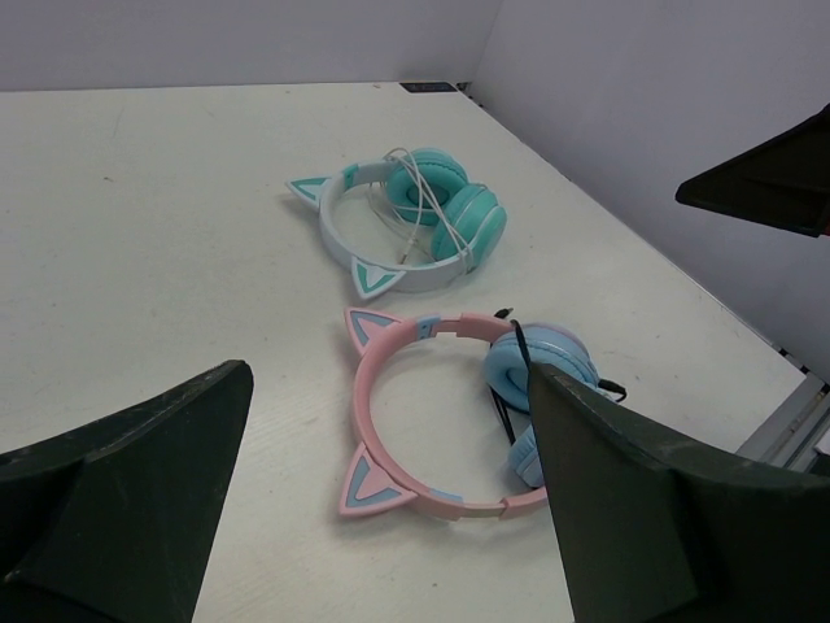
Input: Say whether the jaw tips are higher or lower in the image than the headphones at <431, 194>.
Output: Lower
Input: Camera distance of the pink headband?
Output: Roughly 33.4 cm
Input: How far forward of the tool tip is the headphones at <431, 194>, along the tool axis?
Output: Roughly 33.8 cm
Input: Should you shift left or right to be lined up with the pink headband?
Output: Left
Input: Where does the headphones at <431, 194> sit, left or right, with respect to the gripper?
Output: Right
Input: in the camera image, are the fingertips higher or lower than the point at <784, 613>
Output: Higher
